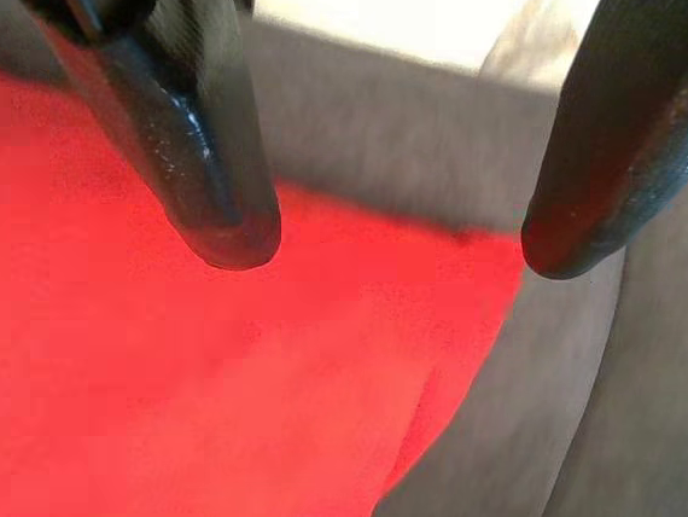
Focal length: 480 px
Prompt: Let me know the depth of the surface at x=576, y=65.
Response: 7.2 cm

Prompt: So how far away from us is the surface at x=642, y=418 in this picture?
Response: 36.1 cm

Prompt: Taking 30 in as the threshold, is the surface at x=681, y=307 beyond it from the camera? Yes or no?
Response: no

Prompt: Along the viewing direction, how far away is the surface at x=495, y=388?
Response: 32.8 cm

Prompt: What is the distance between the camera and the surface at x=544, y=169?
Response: 8.8 cm

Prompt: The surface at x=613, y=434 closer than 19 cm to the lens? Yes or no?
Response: no

